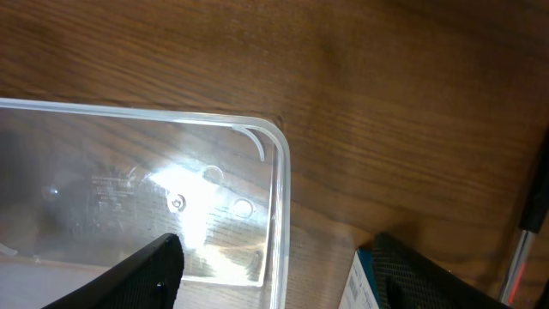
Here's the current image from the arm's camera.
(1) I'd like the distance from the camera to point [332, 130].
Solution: In this image, the depth of point [332, 130] is roughly 226 millimetres.
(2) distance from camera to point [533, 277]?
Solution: In this image, the depth of point [533, 277] is roughly 241 millimetres.
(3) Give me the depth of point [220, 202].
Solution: Point [220, 202] appears at a camera distance of 248 millimetres.
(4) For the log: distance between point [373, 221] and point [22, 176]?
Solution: Straight-line distance, point [373, 221] to point [22, 176]: 324 millimetres.
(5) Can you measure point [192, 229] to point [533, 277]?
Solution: The vector from point [192, 229] to point [533, 277] has a length of 303 millimetres.
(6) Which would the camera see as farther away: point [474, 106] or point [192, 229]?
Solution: Between point [474, 106] and point [192, 229], the object deeper in the scene is point [192, 229].
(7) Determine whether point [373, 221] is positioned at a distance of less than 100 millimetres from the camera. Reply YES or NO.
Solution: NO
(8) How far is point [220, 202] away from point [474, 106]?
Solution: The direct distance between point [220, 202] and point [474, 106] works out to 221 millimetres.
